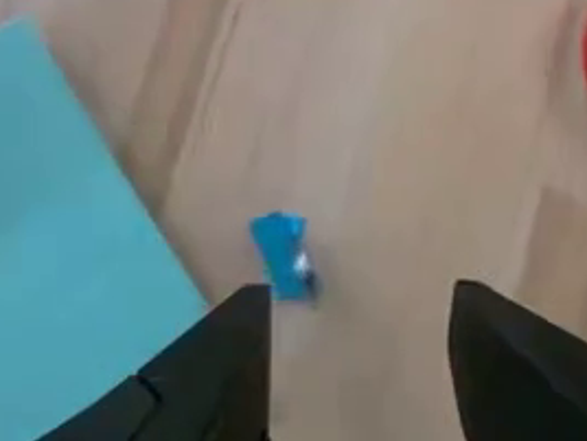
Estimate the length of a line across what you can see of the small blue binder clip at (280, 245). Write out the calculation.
Physical size ≈ 1.6 cm
Edges: (275, 214), (290, 298)
Apparent size = √((290 - 275)² + (298 - 214)²) = 85 px
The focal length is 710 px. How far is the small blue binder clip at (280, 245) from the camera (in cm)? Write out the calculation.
Distance = focal length · physical size / apparent size = 710 · 1.6 / 85 = 13.4 cm
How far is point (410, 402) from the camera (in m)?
0.15
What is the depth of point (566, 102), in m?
0.17
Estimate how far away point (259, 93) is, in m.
0.13
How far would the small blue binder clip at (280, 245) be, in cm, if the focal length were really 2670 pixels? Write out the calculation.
Distance = focal length · physical size / apparent size = 2670 · 1.6 / 85 = 50.3 cm
